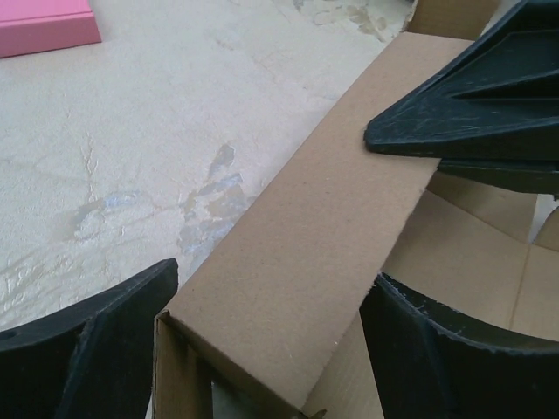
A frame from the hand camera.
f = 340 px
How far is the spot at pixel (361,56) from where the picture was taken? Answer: Approximately 0.342 m
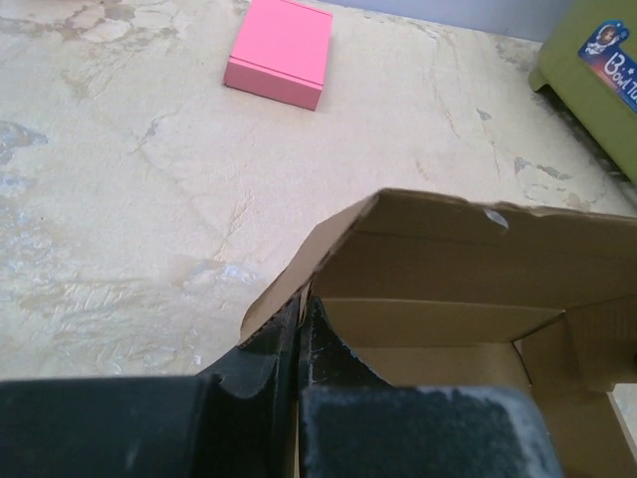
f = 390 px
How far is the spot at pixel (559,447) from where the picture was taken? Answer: Approximately 0.225 m
